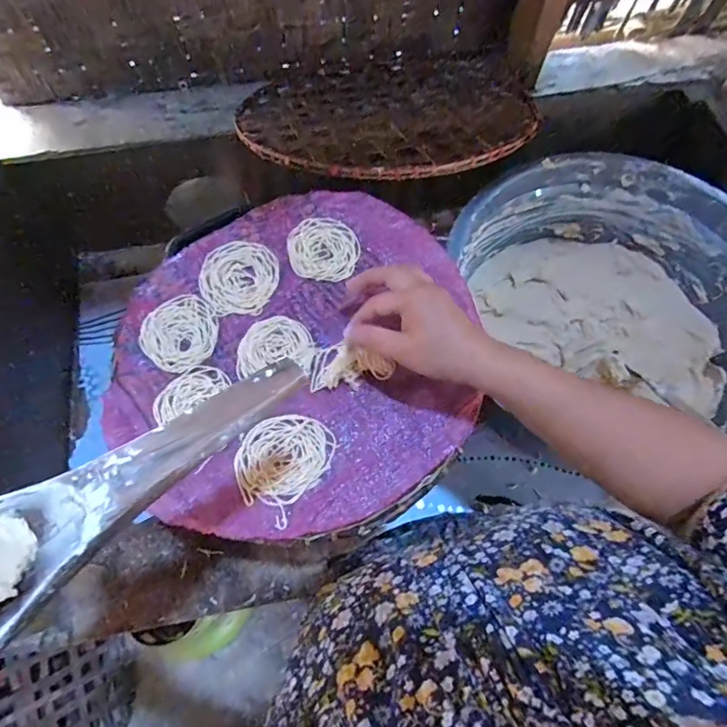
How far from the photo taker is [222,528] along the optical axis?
0.39 meters

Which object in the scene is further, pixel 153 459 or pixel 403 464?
pixel 403 464

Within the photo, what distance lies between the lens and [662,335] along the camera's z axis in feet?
2.12

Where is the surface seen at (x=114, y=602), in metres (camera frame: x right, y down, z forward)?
(-0.294, 0.281, 0.557)

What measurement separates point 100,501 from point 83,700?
1.30 metres

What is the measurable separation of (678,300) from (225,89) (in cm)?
76.1

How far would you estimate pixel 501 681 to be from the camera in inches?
8.92

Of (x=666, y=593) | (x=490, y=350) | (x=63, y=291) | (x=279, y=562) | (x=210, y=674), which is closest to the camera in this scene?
(x=666, y=593)

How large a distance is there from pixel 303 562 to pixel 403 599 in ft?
1.00

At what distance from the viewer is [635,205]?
659 mm

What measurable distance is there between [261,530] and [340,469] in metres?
0.08

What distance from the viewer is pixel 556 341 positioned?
25.14 inches

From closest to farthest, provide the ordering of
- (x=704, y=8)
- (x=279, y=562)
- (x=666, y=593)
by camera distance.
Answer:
(x=666, y=593)
(x=279, y=562)
(x=704, y=8)

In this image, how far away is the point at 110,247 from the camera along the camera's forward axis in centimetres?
69.8

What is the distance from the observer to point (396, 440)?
1.396 ft

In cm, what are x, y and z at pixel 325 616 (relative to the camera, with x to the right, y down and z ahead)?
(-2.5, 16.8, 31.4)

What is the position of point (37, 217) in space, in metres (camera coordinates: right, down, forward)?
(-0.427, -0.191, 0.621)

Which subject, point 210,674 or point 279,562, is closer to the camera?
point 279,562

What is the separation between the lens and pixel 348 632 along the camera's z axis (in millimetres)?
289

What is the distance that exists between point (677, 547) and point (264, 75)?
0.81 meters

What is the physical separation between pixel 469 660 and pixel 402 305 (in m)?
0.24

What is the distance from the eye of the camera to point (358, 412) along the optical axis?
437 millimetres
